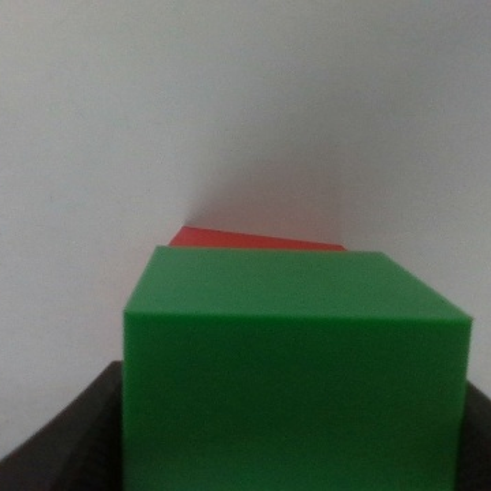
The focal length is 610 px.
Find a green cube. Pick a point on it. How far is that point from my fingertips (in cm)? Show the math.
Where the fingertips would meet: pixel (270, 414), depth ≈ 11.9 cm
Green cube: pixel (298, 348), depth ≈ 9.4 cm
Ahead = object depth − fingertip depth = 9.4 − 11.9 = -2.5 cm
Right of the fingertips ≈ 0.3 cm
Down from the fingertips ≈ -1.7 cm
Distance = √(ahead² + right² + down²) = √((-2.5)² + 0.3² + (-1.7)²) = 3.0 cm
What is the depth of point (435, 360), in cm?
9.7
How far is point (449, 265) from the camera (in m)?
0.194
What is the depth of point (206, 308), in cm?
9.5
